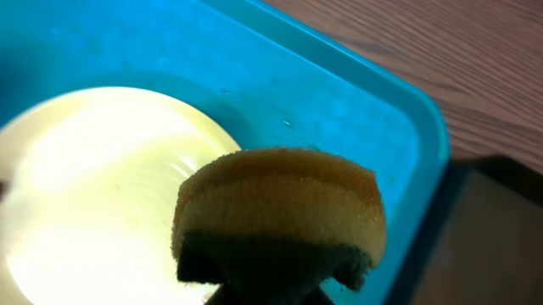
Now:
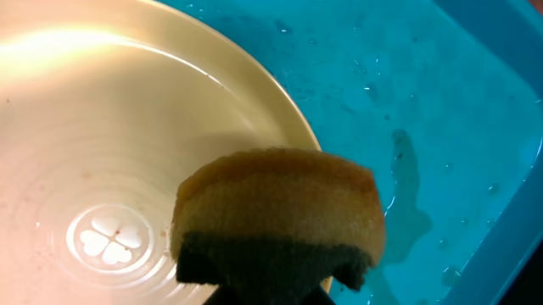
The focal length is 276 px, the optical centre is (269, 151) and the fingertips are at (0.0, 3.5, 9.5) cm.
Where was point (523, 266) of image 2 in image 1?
[421, 221]
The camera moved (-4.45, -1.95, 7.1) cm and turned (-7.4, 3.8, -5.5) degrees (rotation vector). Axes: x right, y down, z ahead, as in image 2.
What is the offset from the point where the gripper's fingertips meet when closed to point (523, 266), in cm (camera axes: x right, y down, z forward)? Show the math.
Same point in image 1: (421, 221)
Lens distortion: small
Without the rotation = (421, 221) rotated by (7.4, -3.8, 5.5) degrees = (389, 195)
Parallax in x = 389 - 523 = -134 px
Pixels from centre = 389 - 269 = 120 px
Depth = (focal length · move right - pixels from centre · move ahead) / parallax = (276 · (-4.45) - 120 · 7.1) / (-134) = (-1228.2 - 852) / (-134) = -2080.2 / (-134) = 15.5 cm
Right of the camera = (x - centre x) · depth / focal length = (523 - 269) · 15.5 / 276 = 14.3 cm
Down from the camera = (y - centre y) · depth / focal length = (266 - 151) · 15.5 / 276 = 6.5 cm
From the fingertips = (right, down, depth) - fingertips = (14.3, 6.5, 15.5) - (0.0, 3.5, 9.5) = (14.3, 3.0, 6.0) cm
Between the fingers? no
